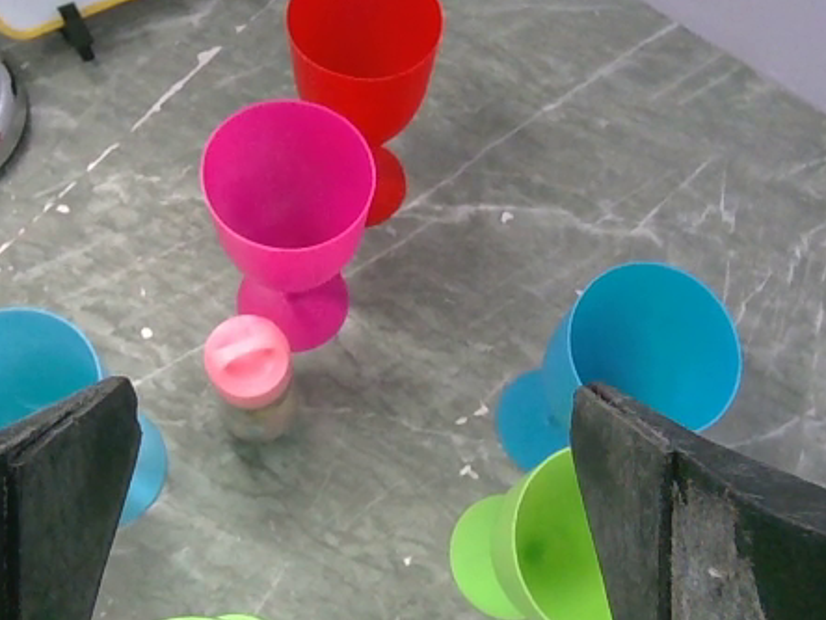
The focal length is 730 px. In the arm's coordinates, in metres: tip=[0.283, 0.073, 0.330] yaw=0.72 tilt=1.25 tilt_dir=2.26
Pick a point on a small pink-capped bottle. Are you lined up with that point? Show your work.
Small pink-capped bottle: pixel (246, 349)
Where the gripper would land if it went straight down: (336, 522)
Gap right in the picture ≈ -0.046 m
Gap up in the picture ≈ 0.068 m
Picture right, in the arm's axes = (cos(yaw), sin(yaw)) = (cos(0.72), sin(0.72)) = (0.752, 0.659)
Picture up, in the arm's axes = (-sin(yaw), cos(yaw)) = (-0.659, 0.752)
Move = gap right * picture right + gap up * picture up = -0.046 * (0.752, 0.659) + 0.068 * (-0.659, 0.752) = (-0.079, 0.021) m
Target = tip + move = (0.283, 0.073) + (-0.079, 0.021) = (0.204, 0.094) m
Length of the move = sqrt((-0.079)^2 + 0.021^2) = 0.082 m
Lined up (within 0.02 m)? 0.082 >= 0.02, so no
